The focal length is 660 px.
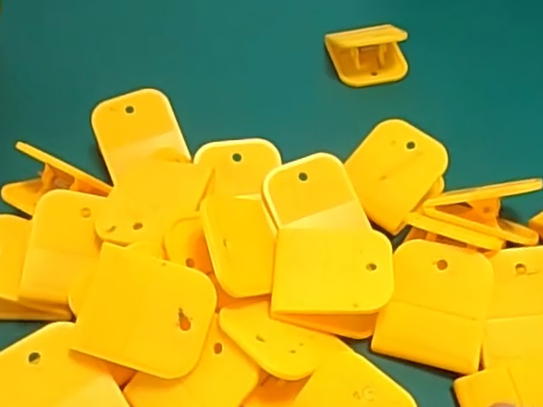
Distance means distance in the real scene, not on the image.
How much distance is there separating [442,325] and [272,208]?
104mm

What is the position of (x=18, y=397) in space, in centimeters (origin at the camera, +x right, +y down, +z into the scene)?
(-10.7, 8.2, 27.8)

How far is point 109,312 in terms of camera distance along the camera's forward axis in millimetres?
285

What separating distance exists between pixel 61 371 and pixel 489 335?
7.49 inches

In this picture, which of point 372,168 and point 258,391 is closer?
point 258,391

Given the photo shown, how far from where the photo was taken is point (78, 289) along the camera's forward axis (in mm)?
291

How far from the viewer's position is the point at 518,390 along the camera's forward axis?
0.892 feet

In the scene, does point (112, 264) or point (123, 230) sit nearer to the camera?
point (112, 264)

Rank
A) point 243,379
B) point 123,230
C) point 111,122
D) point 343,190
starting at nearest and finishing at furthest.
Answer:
1. point 243,379
2. point 123,230
3. point 343,190
4. point 111,122

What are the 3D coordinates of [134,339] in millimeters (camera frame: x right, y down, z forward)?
(-59, 58, 282)

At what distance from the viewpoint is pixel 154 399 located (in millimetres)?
290

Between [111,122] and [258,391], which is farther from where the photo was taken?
[111,122]

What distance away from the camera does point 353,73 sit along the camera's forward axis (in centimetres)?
44.6

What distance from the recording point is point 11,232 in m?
0.338

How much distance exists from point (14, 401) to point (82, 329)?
0.129ft

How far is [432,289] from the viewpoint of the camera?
0.984 ft

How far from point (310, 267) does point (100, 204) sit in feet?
0.362

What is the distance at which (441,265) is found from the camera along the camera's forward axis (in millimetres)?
303

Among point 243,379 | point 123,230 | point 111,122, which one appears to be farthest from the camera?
point 111,122

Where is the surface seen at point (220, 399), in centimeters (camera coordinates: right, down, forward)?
(-2.1, 8.3, 27.8)

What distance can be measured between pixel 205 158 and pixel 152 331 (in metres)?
0.105

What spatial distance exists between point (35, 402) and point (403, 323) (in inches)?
6.46

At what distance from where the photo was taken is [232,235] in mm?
299
